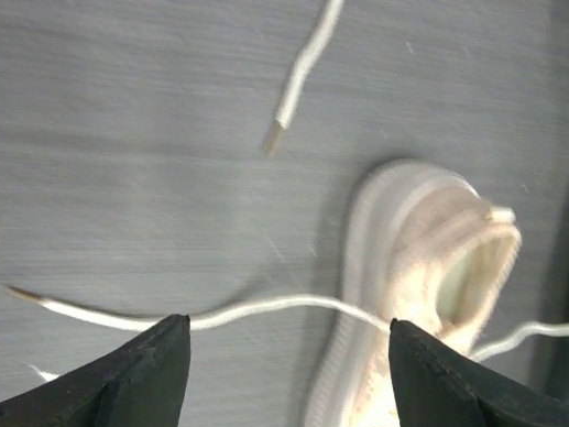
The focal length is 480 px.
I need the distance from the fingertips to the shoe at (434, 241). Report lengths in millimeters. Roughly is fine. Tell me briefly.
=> About 131mm from the shoe at (434, 241).
